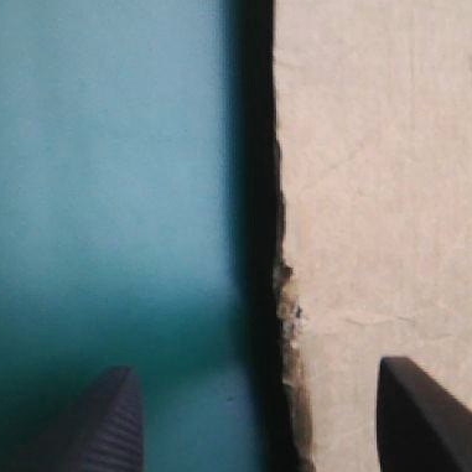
EE vertical move in image to aim at the board at x=455, y=202: Up.
the board at x=455, y=202 forward separation from the fingertips along the tool axis: 0.067 meters.
the board at x=455, y=202 side-to-side offset from the fingertips: 0.057 meters right.
